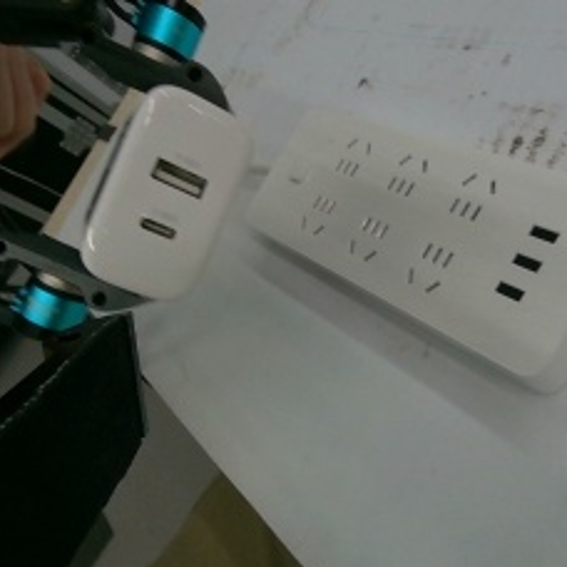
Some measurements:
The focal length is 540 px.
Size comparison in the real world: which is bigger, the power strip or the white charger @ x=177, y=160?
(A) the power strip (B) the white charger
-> A
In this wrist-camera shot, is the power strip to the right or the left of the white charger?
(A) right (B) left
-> A
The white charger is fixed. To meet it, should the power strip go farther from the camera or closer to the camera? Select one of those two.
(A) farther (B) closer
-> B
